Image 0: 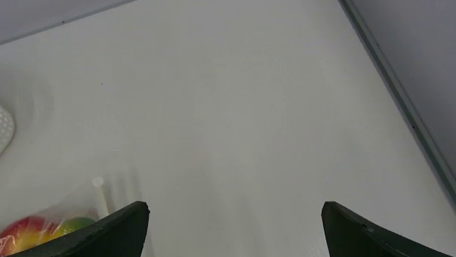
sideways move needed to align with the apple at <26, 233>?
0.275 m to the left
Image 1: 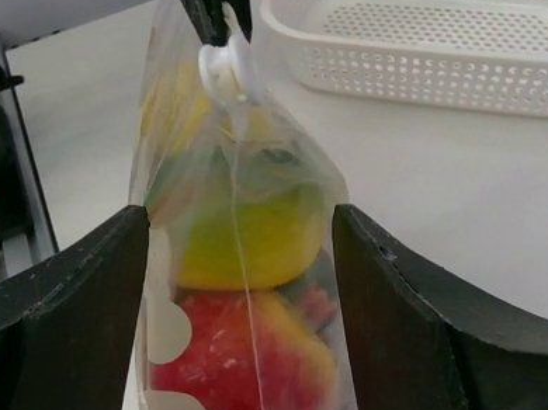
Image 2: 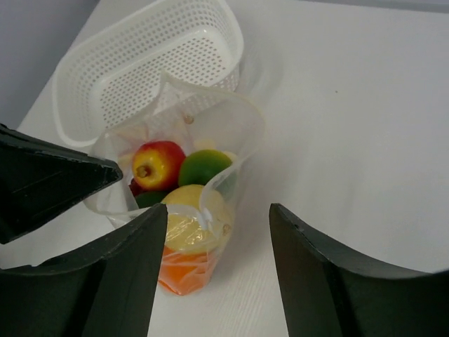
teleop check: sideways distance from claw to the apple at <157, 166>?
0.077 m to the left
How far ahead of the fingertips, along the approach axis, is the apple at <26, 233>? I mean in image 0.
0.098 m
